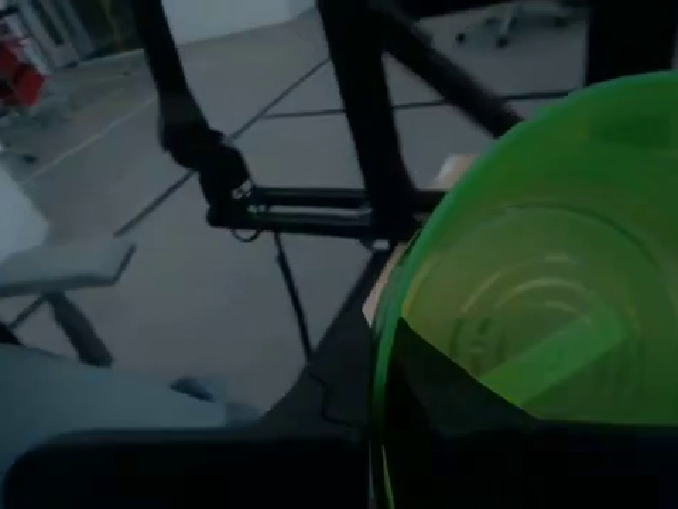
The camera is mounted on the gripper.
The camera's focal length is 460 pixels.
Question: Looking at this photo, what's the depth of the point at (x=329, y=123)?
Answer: roughly 2.494 m

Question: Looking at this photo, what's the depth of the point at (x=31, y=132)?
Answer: roughly 3.819 m

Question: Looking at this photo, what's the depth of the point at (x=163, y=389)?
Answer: roughly 0.549 m

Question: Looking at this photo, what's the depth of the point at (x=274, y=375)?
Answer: roughly 1.250 m

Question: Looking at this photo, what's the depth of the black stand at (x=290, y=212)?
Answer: roughly 0.604 m

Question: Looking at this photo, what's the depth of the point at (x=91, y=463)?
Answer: roughly 0.035 m

